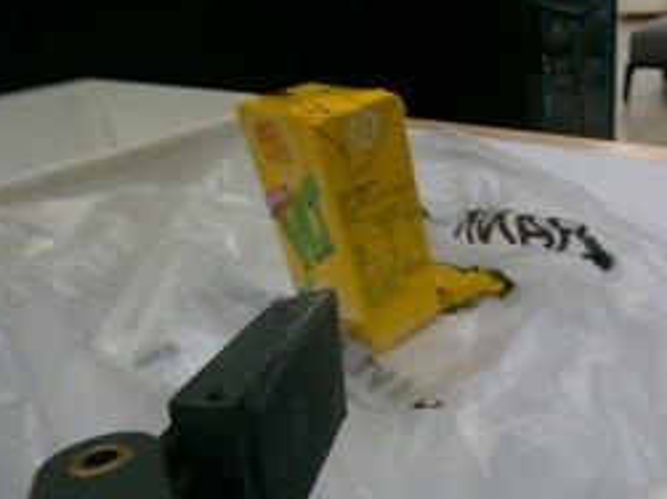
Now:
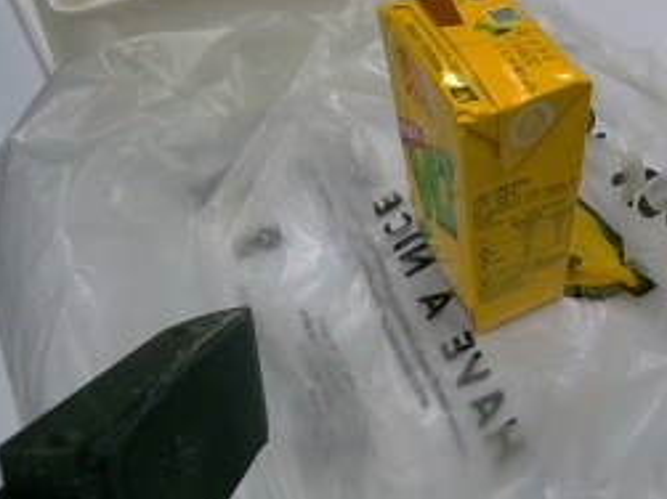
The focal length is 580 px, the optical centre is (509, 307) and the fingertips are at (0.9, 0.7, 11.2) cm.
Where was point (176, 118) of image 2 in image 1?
[66, 259]
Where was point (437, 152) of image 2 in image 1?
[302, 190]
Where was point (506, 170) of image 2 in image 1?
[356, 168]
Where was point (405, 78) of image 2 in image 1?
[266, 150]
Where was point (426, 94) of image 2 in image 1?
[284, 137]
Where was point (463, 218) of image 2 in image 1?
[334, 219]
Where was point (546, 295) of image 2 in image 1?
[425, 310]
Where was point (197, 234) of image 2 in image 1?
[98, 350]
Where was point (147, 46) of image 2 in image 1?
[33, 208]
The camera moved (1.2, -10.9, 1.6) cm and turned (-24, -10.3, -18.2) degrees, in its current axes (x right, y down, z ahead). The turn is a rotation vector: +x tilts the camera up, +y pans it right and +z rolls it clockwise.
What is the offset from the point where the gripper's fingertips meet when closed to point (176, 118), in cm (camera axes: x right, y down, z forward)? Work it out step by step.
In image 1: (66, 259)
Lens distortion: small
With the camera's turn undone = (66, 259) rotated by (24, 10.3, 18.2) degrees = (228, -123)
Parallax in y = -123 - 118 = -241 px
Pixels from centre = -123 - 307 = -430 px
Depth = (focal length * move down - pixels from centre * move ahead) / parallax = (580 * (-10.9) - (-430) * 1.6) / (-241) = (-6322 - (-688)) / (-241) = -5634 / (-241) = 23.4 cm
Right of the camera: about -13.6 cm
Down from the camera: about -7.7 cm
From the fingertips = (right, down, depth) - fingertips = (-13.6, -7.7, 23.4) - (0.9, 0.7, 11.2) = (-14.5, -8.4, 12.2) cm
Would closing now pinch that exact spot? no
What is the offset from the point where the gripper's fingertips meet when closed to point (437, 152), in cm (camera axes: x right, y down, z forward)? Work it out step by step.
In image 1: (302, 190)
Lens distortion: small
With the camera's turn undone = (302, 190) rotated by (24, 10.3, 18.2) degrees = (478, -146)
Parallax in y = -146 - 152 = -298 px
Pixels from centre = -146 - 307 = -453 px
Depth = (focal length * move down - pixels from centre * move ahead) / parallax = (580 * (-10.9) - (-453) * 1.6) / (-298) = (-6322 - (-724.8)) / (-298) = -5597.2 / (-298) = 18.8 cm
Right of the camera = (x - centre x) * depth / focal length = (437 - 509) * 18.8 / 580 = -2.3 cm
Down from the camera = (y - centre y) * depth / focal length = (152 - 307) * 18.8 / 580 = -5.0 cm
From the fingertips = (right, down, depth) - fingertips = (-2.3, -5.0, 18.8) - (0.9, 0.7, 11.2) = (-3.2, -5.7, 7.6) cm
Would closing now pinch that exact spot? no
